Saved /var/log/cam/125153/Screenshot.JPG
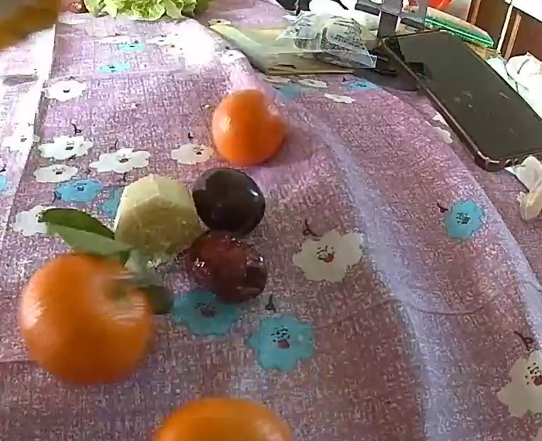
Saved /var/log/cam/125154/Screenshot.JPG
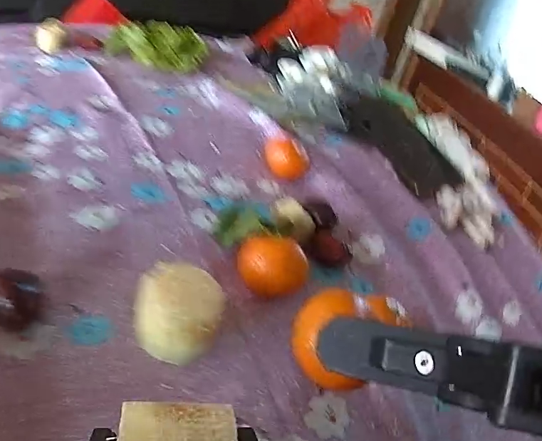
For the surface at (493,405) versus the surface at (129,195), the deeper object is the surface at (129,195).
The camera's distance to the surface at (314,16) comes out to 115.7 cm.
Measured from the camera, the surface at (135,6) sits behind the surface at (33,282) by 112.8 cm.
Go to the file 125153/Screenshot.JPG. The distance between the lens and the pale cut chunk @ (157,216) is 14.2 cm.
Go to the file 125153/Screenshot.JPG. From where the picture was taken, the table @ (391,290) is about 15.0 cm away.
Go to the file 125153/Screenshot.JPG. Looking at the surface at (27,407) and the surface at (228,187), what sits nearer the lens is the surface at (27,407).
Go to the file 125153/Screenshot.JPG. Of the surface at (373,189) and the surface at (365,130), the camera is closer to the surface at (373,189).
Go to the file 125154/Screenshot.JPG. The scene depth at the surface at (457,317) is 29.2 cm.
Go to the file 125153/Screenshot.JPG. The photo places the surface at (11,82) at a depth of 26.0 cm.
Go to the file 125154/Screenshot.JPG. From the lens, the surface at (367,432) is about 18.6 cm away.
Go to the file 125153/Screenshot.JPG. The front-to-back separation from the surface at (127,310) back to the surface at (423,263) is 5.9 cm.
